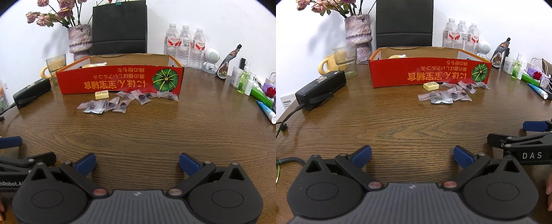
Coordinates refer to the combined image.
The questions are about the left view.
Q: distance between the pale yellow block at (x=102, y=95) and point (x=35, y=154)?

189 millimeters

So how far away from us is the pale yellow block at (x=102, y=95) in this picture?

278 millimeters

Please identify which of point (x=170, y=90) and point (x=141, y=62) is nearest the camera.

Point (x=170, y=90)

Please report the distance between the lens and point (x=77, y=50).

503 millimeters

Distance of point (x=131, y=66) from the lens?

257 millimeters

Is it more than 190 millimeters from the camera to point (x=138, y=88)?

Yes

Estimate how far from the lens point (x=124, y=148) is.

170 millimeters

